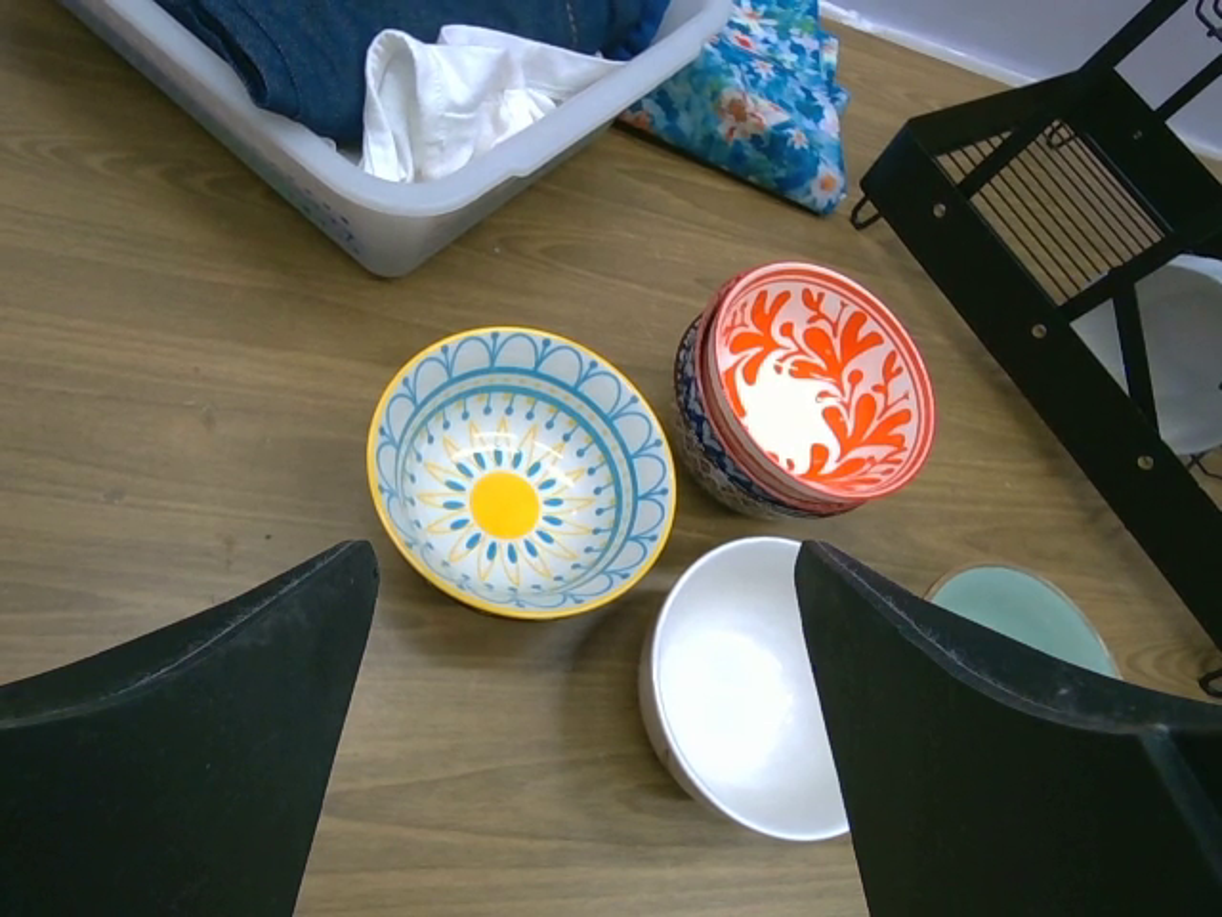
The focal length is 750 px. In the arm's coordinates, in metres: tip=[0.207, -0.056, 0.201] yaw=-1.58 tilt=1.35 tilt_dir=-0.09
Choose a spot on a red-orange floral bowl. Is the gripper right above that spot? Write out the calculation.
Red-orange floral bowl: pixel (821, 386)
Going straight down, the gripper lands at: (454, 703)
Gap right in the picture ≈ 0.161 m
Gap up in the picture ≈ 0.152 m
Picture right, in the arm's axes = (cos(yaw), sin(yaw)) = (cos(-1.58), sin(-1.58)) = (-0.009, -1.000)
Picture up, in the arm's axes = (-sin(yaw), cos(yaw)) = (1.000, -0.009)
Move = gap right · picture right + gap up · picture up = 0.161 · (-0.009, -1.000) + 0.152 · (1.000, -0.009) = (0.151, -0.162) m
New position = tip + move = (0.207, -0.056) + (0.151, -0.162) = (0.358, -0.218) m
Length of the move = √(0.151² + (-0.162)²) = 0.221 m
Lined up (within 0.02 m)? 0.221 ≥ 0.02, so no
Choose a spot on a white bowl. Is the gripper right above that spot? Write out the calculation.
White bowl: pixel (732, 711)
Going straight down, the gripper lands at: (454, 703)
Gap right in the picture ≈ 0.120 m
Gap up in the picture ≈ 0.000 m
Picture right, in the arm's axes = (cos(yaw), sin(yaw)) = (cos(-1.58), sin(-1.58)) = (-0.009, -1.000)
Picture up, in the arm's axes = (-sin(yaw), cos(yaw)) = (1.000, -0.009)
Move = gap right · picture right + gap up · picture up = 0.120 · (-0.009, -1.000) + 0.000 · (1.000, -0.009) = (-0.001, -0.120) m
New position = tip + move = (0.207, -0.056) + (-0.001, -0.120) = (0.206, -0.176) m
Length of the move = √((-0.001)² + (-0.120)²) = 0.120 m
Lined up (within 0.02 m)? 0.120 ≥ 0.02, so no
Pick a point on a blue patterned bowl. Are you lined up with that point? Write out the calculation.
Blue patterned bowl: pixel (524, 469)
Going straight down, the gripper lands at: (454, 703)
Gap right in the picture ≈ 0.018 m
Gap up in the picture ≈ 0.098 m
Picture right, in the arm's axes = (cos(yaw), sin(yaw)) = (cos(-1.58), sin(-1.58)) = (-0.009, -1.000)
Picture up, in the arm's axes = (-sin(yaw), cos(yaw)) = (1.000, -0.009)
Move = gap right · picture right + gap up · picture up = 0.018 · (-0.009, -1.000) + 0.098 · (1.000, -0.009) = (0.098, -0.019) m
New position = tip + move = (0.207, -0.056) + (0.098, -0.019) = (0.305, -0.075) m
Length of the move = √(0.098² + (-0.019)²) = 0.100 m
Lined up (within 0.02 m)? 0.100 ≥ 0.02, so no
